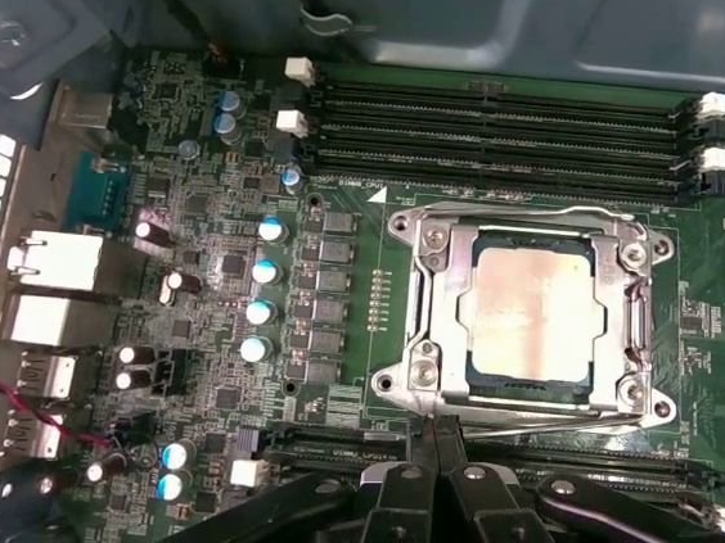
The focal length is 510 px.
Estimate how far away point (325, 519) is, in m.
0.098
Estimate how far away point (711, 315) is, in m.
0.178
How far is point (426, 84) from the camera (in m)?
0.195
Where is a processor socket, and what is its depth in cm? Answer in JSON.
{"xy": [528, 324], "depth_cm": 17.0}
